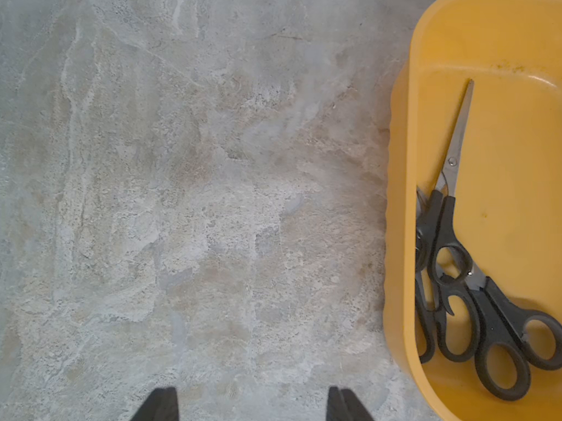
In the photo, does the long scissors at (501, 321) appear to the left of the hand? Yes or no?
No.

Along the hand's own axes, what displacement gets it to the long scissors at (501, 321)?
6.3 inches to the right; 3.7 inches down; 4.6 inches forward.

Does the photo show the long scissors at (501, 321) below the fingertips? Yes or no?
No.

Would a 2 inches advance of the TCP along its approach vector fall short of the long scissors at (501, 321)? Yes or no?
Yes.

